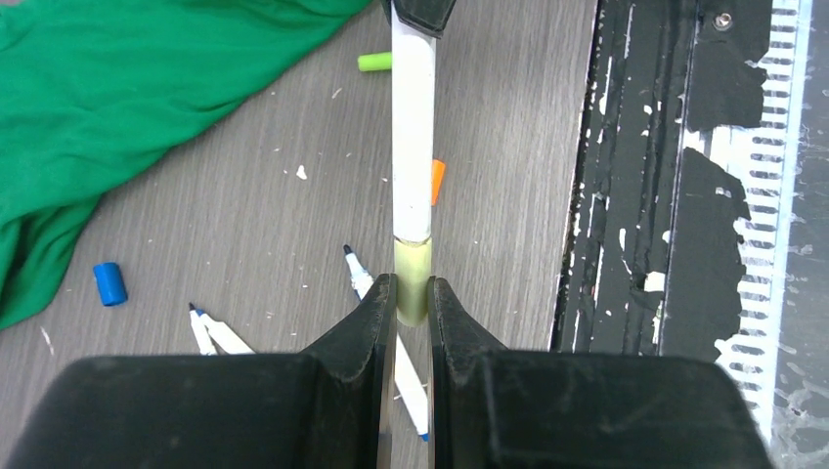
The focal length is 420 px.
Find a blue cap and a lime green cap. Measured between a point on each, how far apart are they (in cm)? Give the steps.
Blue cap: pixel (108, 271), depth ≈ 31.2 cm
Lime green cap: pixel (372, 63), depth ≈ 29.8 cm
Gap across the image ≈ 24.8 cm
Depth gap = 31.2 − 29.8 = 1.4 cm
Straight-line distance = √(gap across the image² + depth gap²) = √(24.8² + 1.4²) = 24.8 cm
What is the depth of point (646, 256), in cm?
27.0
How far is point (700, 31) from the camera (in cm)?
27.8
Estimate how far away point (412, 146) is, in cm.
12.6
